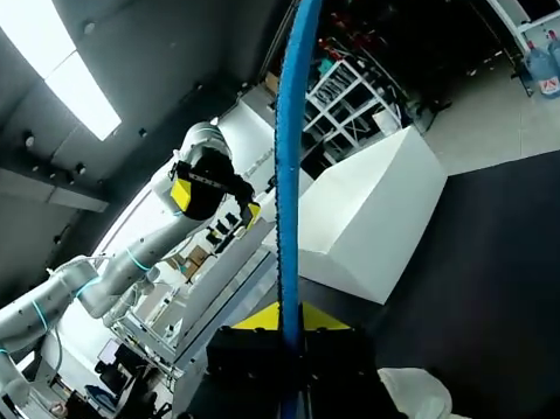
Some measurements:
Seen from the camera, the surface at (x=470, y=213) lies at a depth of 0.31 m.
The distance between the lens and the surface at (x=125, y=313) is 1.45 m.
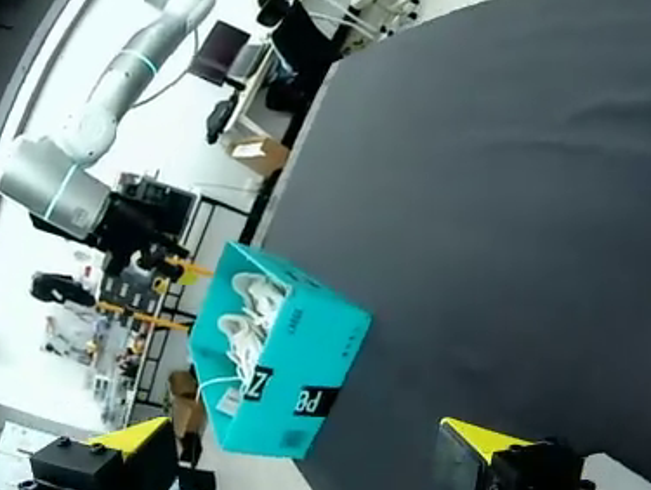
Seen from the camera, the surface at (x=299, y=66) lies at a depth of 2.42 m.
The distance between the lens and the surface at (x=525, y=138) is 0.43 m.
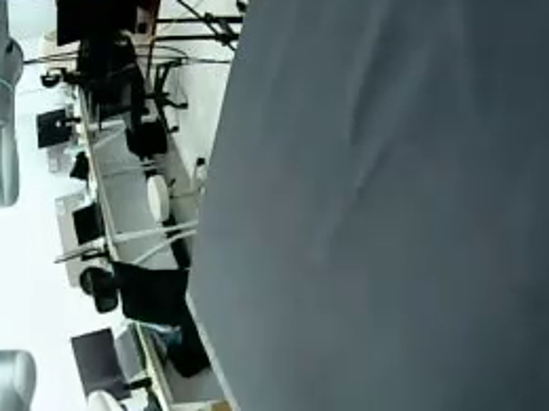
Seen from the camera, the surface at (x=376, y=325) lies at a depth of 0.50 m.
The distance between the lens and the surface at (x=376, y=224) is 0.48 m.
